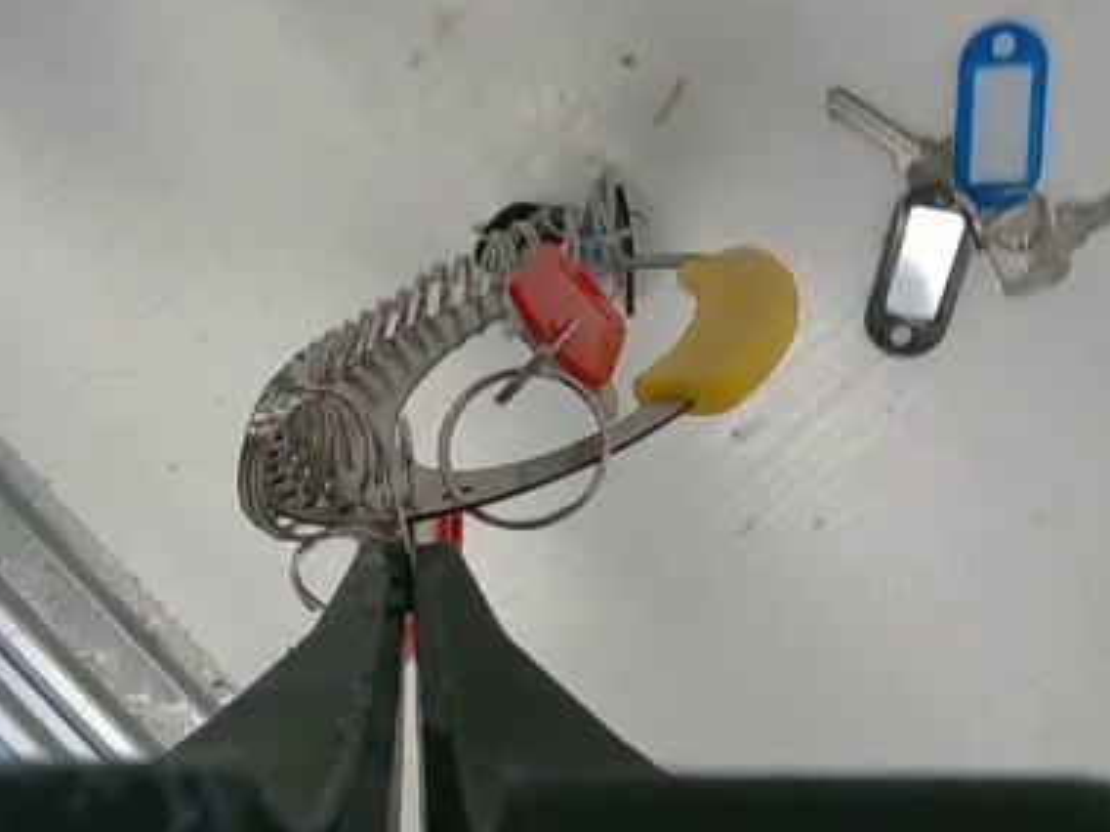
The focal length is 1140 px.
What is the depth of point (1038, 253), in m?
0.31
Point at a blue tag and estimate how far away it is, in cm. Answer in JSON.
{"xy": [1008, 60], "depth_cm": 30.0}
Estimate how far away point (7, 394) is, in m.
0.38
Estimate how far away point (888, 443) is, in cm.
33.1
